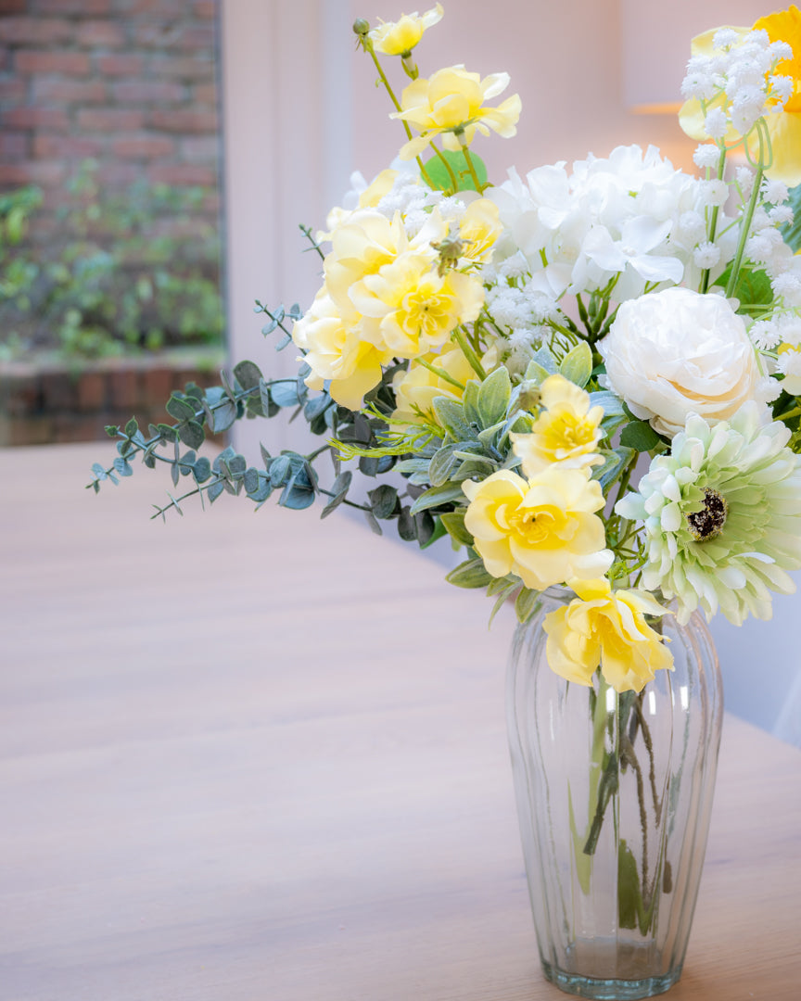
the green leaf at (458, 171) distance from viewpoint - 4.4 ft
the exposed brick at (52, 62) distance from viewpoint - 14.8 ft
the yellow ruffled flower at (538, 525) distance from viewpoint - 3.6 ft
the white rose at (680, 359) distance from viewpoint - 3.8 ft
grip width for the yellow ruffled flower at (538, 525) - 0.3 ft
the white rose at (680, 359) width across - 0.3 ft
